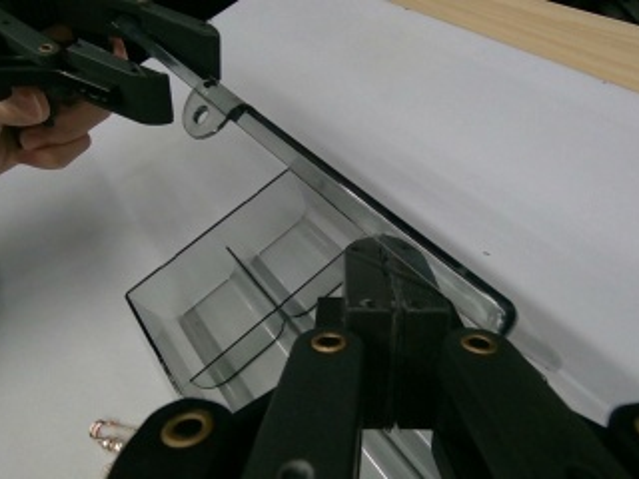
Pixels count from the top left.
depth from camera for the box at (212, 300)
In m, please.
0.285 m.
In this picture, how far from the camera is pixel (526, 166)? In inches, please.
10.9 in.
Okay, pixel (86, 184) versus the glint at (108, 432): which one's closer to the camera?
The glint at (108, 432).
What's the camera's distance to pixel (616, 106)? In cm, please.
28.3 cm.
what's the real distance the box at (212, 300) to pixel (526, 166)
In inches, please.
8.7 in.
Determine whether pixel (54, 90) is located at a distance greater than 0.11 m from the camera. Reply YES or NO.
YES.
